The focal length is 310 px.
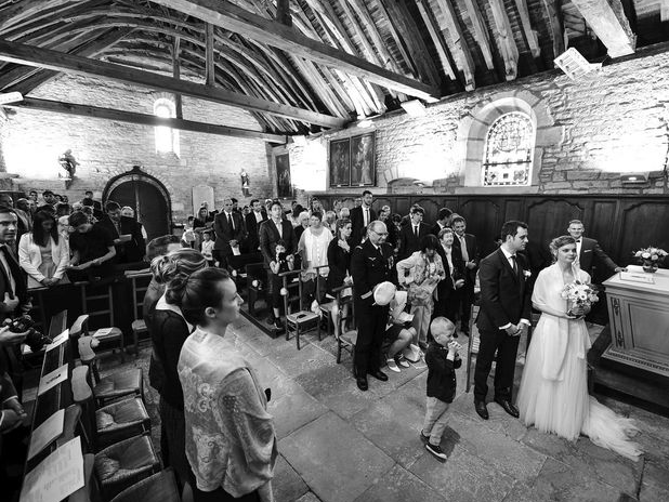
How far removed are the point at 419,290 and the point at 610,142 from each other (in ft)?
15.3

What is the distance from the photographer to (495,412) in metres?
3.26

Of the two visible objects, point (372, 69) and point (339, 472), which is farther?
point (372, 69)

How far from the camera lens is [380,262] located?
3594mm

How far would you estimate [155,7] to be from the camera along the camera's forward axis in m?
8.67

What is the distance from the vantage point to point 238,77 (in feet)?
37.5

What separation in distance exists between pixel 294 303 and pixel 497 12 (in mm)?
6331

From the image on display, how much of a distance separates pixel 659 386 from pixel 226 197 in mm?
13821

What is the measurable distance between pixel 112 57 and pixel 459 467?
14.6 meters

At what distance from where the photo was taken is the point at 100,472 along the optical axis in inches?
74.6

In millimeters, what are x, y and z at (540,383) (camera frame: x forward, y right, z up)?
(3001, 1989, -1276)

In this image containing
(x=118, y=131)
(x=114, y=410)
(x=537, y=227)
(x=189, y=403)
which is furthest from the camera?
(x=118, y=131)

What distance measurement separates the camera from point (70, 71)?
6283 mm

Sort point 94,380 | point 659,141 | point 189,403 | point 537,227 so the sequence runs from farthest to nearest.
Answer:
point 537,227 > point 659,141 > point 94,380 > point 189,403

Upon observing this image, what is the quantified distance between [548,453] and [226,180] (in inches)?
538

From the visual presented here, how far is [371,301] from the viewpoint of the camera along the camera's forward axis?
3469mm

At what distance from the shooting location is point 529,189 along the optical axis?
21.5 ft

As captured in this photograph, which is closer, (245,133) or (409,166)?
(409,166)

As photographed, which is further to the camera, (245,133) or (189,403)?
(245,133)

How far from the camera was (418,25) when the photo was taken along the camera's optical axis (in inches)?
273

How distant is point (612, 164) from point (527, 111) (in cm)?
204

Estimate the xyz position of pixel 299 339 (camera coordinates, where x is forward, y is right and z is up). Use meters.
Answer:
(4.76, -0.53, -1.34)

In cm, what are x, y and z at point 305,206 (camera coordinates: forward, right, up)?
(1281, -117, 186)
